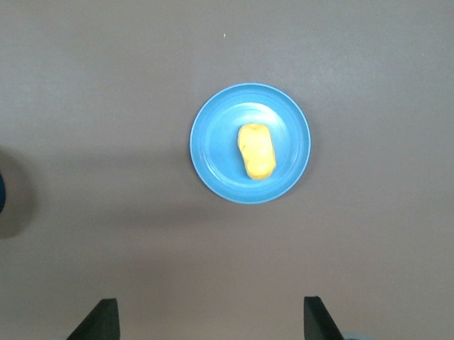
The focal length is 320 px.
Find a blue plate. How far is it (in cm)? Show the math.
Pixel: (240, 105)
Edges: (190, 143), (310, 143)
Apparent size = 310 - 190 = 120 px
True size ≈ 19.8 cm
Distance from the camera = focal length * true size / apparent size = 320 * 19.8 / 120 = 52.8 cm
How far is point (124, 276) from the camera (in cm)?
61.0
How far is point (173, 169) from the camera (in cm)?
55.6
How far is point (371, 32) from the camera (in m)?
0.49
